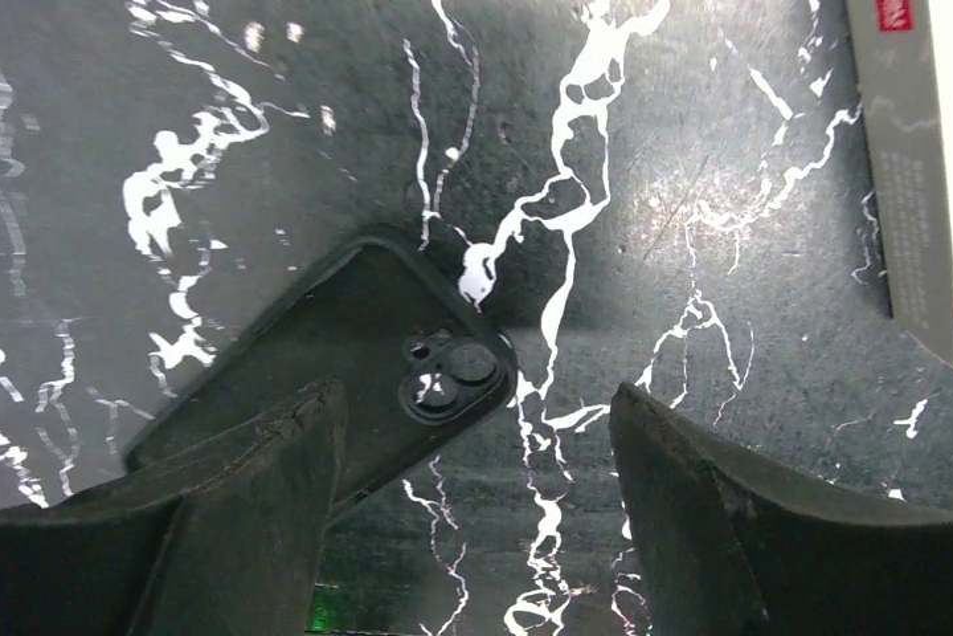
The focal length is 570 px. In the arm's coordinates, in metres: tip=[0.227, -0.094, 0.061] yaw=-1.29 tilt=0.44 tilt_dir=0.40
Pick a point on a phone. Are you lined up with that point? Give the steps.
Phone: pixel (372, 323)
Spot straight below the gripper: (484, 321)
Error right in the image ≈ -0.037 m
Error up in the image ≈ -0.002 m
Image right, in the arm's axes = (cos(yaw), sin(yaw)) = (cos(-1.29), sin(-1.29)) = (0.277, -0.961)
Image up, in the arm's axes = (-sin(yaw), cos(yaw)) = (0.961, 0.277)
Move = error right × image right + error up × image up = -0.037 × (0.277, -0.961) + (-0.002) × (0.961, 0.277) = (-0.012, 0.035) m
Target = tip + move = (0.227, -0.094) + (-0.012, 0.035) = (0.215, -0.059) m
Length of the move = √((-0.012)² + 0.035²) = 0.037 m
Lined up (within 0.02 m)? 0.037 ≥ 0.02, so no
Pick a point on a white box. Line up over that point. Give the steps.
White box: pixel (952, 56)
Spot straight below the gripper: (484, 321)
Error right in the image ≈ 0.101 m
Error up in the image ≈ 0.080 m
Image right, in the arm's axes = (cos(yaw), sin(yaw)) = (cos(-1.29), sin(-1.29)) = (0.277, -0.961)
Image up, in the arm's axes = (-sin(yaw), cos(yaw)) = (0.961, 0.277)
Move = error right × image right + error up × image up = 0.101 × (0.277, -0.961) + 0.080 × (0.961, 0.277) = (0.105, -0.075) m
Target = tip + move = (0.227, -0.094) + (0.105, -0.075) = (0.332, -0.169) m
Length of the move = √(0.105² + (-0.075)²) = 0.129 m
Lined up already (within 0.02 m)? 0.129 ≥ 0.02, so no
